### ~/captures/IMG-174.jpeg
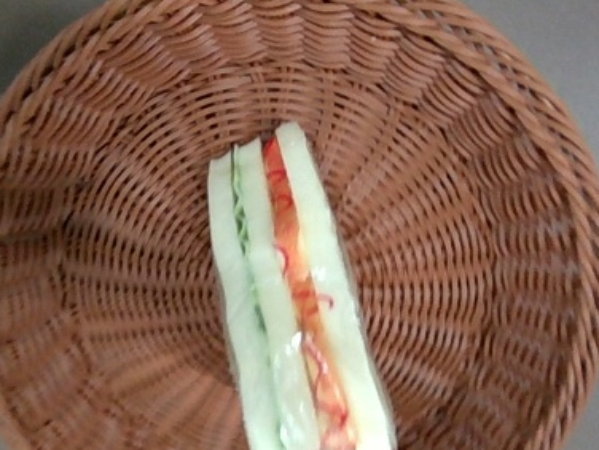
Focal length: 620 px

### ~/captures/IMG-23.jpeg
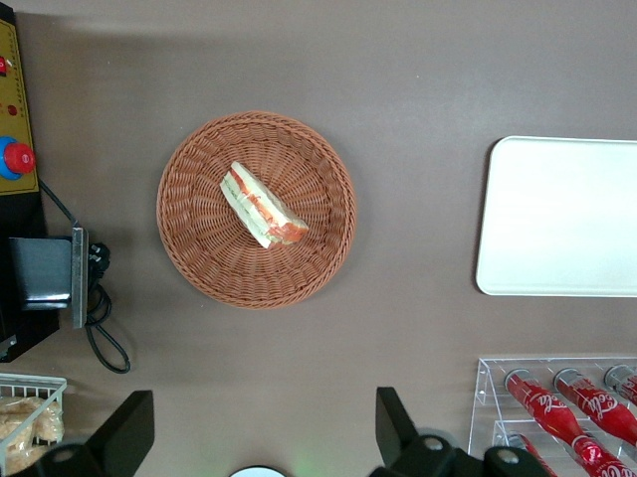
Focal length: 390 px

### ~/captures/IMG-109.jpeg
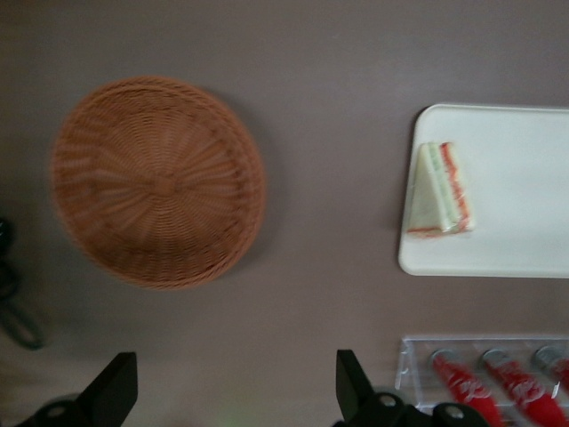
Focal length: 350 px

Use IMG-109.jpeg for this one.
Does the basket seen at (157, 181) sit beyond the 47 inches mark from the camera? no
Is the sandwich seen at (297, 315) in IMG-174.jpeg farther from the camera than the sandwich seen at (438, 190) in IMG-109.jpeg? no
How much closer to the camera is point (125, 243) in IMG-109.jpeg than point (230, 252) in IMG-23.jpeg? 3.9 inches
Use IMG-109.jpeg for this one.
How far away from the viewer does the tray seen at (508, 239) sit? approx. 22.0 inches
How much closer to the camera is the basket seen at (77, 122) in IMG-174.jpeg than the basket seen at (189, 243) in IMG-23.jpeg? 12.9 inches
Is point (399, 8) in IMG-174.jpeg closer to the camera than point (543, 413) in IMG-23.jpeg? yes
